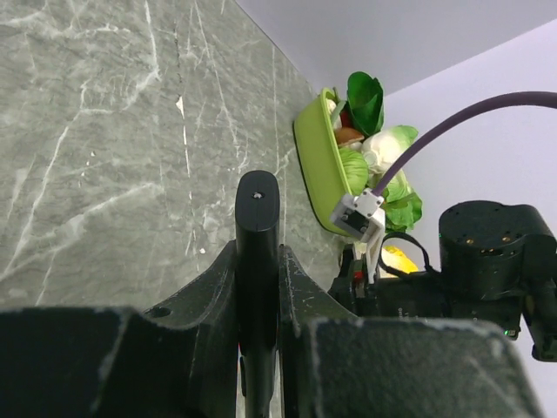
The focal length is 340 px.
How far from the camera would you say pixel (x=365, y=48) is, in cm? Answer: I'd estimate 77.5 cm.
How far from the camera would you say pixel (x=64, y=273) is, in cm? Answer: I'd estimate 21.6 cm.
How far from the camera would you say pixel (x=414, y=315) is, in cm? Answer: I'd estimate 28.4 cm.
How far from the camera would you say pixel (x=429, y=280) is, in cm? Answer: I'd estimate 29.6 cm.
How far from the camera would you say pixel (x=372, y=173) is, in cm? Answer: I'd estimate 62.9 cm.
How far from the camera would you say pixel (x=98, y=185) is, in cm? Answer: I'd estimate 25.5 cm.
